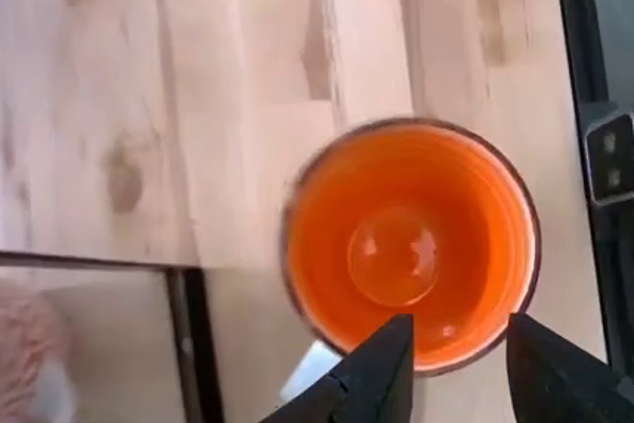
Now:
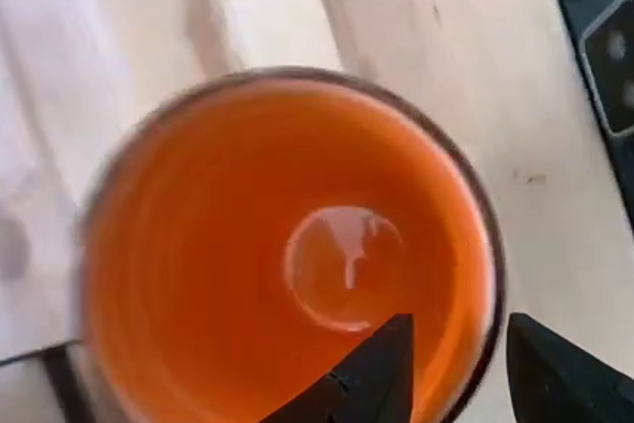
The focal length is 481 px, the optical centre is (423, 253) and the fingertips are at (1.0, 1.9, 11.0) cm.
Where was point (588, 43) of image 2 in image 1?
[590, 136]
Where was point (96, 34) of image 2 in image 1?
[234, 45]
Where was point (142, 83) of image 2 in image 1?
[261, 87]
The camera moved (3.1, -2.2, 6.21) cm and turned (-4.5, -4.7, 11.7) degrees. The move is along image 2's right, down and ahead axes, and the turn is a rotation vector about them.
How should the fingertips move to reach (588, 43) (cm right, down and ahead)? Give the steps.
In image 1: (590, 136)
Lens distortion: small
Without the rotation = (590, 136) rotated by (4.5, 4.7, -11.7) degrees = (607, 53)
Disparity in x = 607 − 588 = 19 px
Pixels from centre = 607 − 423 = 184 px
Depth = (focal length × move right − pixels from centre × move ahead) / disparity = (481 × 3.1 − 184 × 6.21) / 19 = (1491.1 − 1142.64) / 19 = 348.46 / 19 = 18.3 cm
Right of the camera = (x − centre x) × depth / focal length = (588 − 423) × 18.3 / 481 = 6.3 cm
Down from the camera = (y − centre y) × depth / focal length = (43 − 253) × 18.3 / 481 = -8.0 cm
From the fingertips = (right, down, depth) − fingertips = (6.3, -8.0, 18.3) − (1.0, 1.9, 11.0) = (5.3, -9.9, 7.3) cm
If I closed now, would that point be between the fingertips? no
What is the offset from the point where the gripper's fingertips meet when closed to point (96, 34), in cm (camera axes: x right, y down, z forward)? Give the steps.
In image 1: (234, 45)
Lens distortion: small
Without the rotation = (234, 45) rotated by (4.5, 4.7, -11.7) degrees = (231, 46)
Disparity in x = 231 − 96 = 135 px
Pixels from centre = 231 − 423 = -192 px
Depth = (focal length × move right − pixels from centre × move ahead) / disparity = (481 × 3.1 − (-192) × 6.21) / 135 = (1491.1 − (-1192.32)) / 135 = 2683.42 / 135 = 19.9 cm
Right of the camera ≈ -13.7 cm
Down from the camera ≈ -9.2 cm
From the fingertips = (right, down, depth) − fingertips = (-13.7, -9.2, 19.9) − (1.0, 1.9, 11.0) = (-14.7, -11.1, 8.9) cm
If I closed now, would that point be between the fingertips? no
